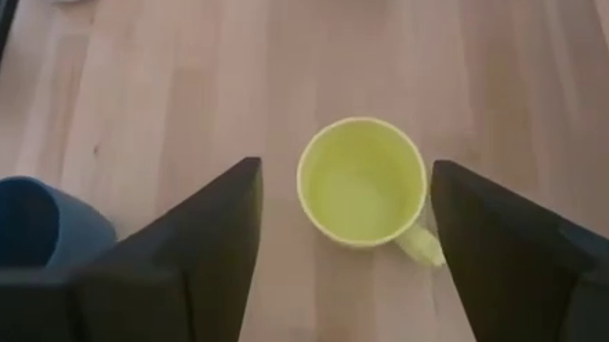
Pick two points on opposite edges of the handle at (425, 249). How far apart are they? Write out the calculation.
Real size ≈ 3.4 cm
Edge pixels: (406, 230), (441, 265)
Size in pixels = √((441 - 406)² + (265 - 230)²) = 49 px
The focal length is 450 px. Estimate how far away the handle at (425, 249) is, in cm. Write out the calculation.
Depth = focal length · real size / size in pixels = 450 · 3.4 / 49 = 31.2 cm
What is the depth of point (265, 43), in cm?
44.7
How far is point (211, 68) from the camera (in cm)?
44.1
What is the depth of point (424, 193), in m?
0.293
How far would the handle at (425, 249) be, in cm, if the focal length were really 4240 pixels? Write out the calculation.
Depth = focal length · real size / size in pixels = 4240 · 3.4 / 49 = 294.2 cm
